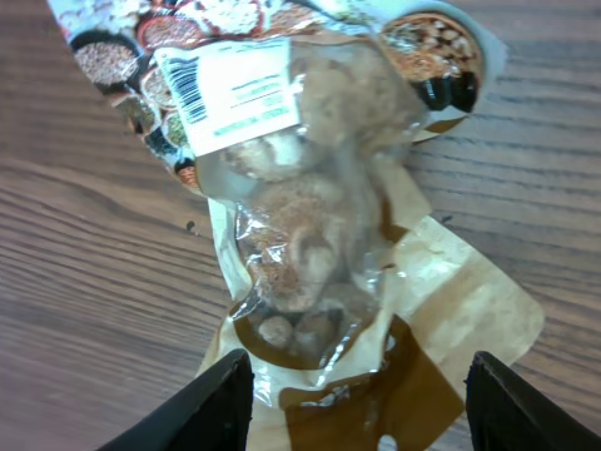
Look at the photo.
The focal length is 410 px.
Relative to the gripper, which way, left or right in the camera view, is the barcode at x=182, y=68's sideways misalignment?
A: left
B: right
A
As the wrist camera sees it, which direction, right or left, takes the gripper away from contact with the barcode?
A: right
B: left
A
